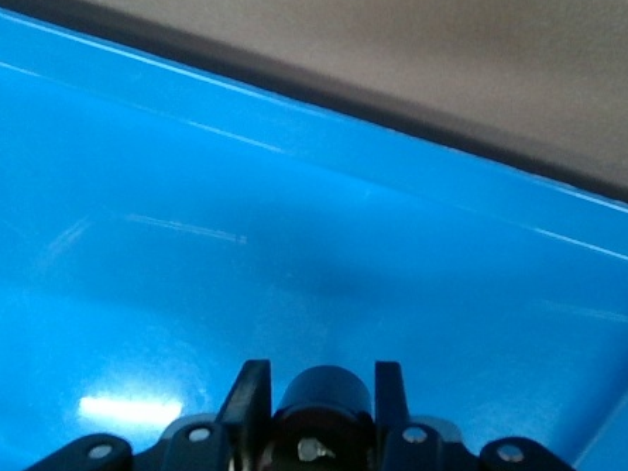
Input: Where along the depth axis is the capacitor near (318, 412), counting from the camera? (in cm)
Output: ~14.0 cm
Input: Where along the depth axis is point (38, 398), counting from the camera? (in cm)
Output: ~24.0 cm
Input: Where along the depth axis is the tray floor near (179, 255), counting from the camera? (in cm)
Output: ~19.0 cm
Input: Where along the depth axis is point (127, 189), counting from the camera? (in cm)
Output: ~18.0 cm
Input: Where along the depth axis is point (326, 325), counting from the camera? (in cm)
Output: ~19.5 cm
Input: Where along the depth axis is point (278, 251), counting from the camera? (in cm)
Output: ~18.3 cm
